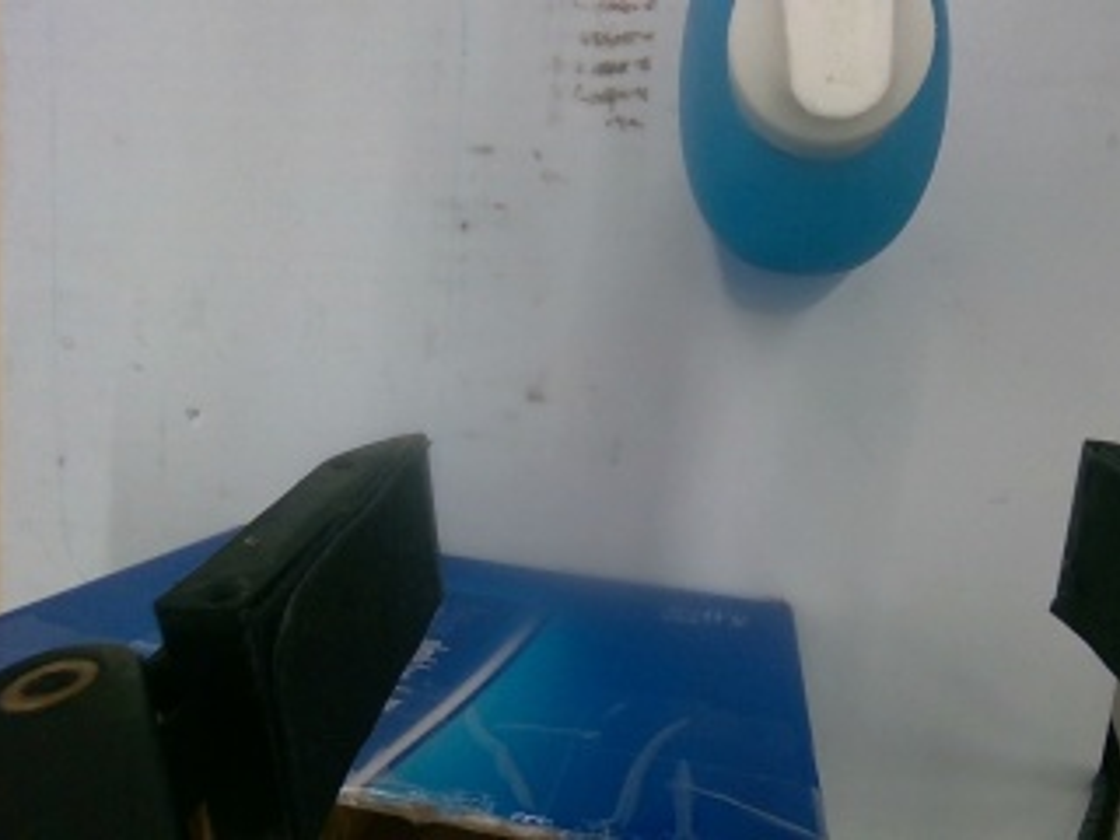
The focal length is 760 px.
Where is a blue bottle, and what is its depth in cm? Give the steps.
Location: (810, 201)
Endpoints: (684, 138), (939, 138)
Size in the image = 939 - 684 = 255 px
Physical size ≈ 4.8 cm
Depth = focal length · physical size / size in the image = 760 · 4.8 / 255 = 14.3 cm
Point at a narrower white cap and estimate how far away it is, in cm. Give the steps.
Location: (827, 57)
Endpoints: (733, 78), (922, 78)
Size in the image = 922 - 733 = 189 px
Physical size ≈ 3.0 cm
Depth = focal length · physical size / size in the image = 760 · 3.0 / 189 = 12.1 cm
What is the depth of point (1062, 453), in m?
0.30
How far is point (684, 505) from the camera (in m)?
0.32
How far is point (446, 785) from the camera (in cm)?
17.4
